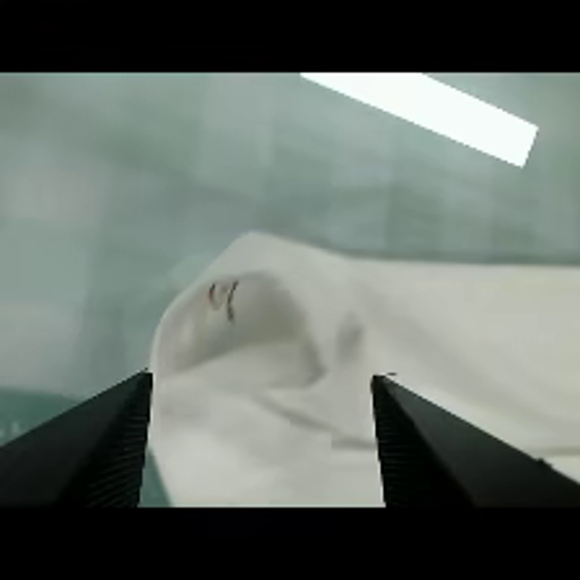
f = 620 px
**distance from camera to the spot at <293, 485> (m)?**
About 0.315 m

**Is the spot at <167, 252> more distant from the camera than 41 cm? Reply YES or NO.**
NO

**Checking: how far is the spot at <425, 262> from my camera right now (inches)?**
About 14.6 in

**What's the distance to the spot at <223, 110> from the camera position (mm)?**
About 324 mm

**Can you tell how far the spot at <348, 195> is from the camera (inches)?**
About 13.9 in

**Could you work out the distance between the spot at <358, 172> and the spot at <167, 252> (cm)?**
About 12.7 cm

